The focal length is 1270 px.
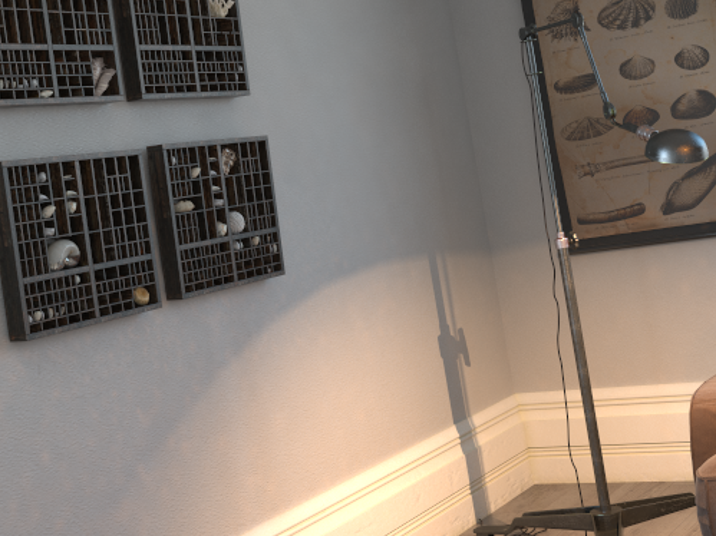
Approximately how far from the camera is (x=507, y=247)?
495 centimetres

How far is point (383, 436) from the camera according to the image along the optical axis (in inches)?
166

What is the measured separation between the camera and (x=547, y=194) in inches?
190

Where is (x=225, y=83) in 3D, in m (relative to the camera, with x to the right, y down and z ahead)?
(-0.38, -0.53, 3.62)

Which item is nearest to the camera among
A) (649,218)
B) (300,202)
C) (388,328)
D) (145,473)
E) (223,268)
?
(145,473)

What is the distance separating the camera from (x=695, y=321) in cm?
459

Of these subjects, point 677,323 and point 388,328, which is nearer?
point 388,328

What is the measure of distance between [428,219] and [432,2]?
867 mm

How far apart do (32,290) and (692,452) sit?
1784mm

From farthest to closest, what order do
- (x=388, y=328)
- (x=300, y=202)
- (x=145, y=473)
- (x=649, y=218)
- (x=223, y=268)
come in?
(x=649, y=218) → (x=388, y=328) → (x=300, y=202) → (x=223, y=268) → (x=145, y=473)

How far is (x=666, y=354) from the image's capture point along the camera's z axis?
4.67 meters

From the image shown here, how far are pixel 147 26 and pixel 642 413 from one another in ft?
7.94

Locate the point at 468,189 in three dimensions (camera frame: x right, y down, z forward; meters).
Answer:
(0.43, -0.30, 4.90)

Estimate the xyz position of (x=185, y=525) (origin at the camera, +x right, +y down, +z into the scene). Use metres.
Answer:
(-0.45, 0.68, 3.37)

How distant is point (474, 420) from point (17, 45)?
238 centimetres

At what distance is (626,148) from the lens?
460 cm

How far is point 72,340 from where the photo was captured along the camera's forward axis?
10.2 ft

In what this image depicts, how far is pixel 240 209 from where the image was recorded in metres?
3.63

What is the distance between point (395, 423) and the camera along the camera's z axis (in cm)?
428

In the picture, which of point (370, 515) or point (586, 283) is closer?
point (370, 515)

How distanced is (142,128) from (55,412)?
0.81 m

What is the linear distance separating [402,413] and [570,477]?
0.94 m
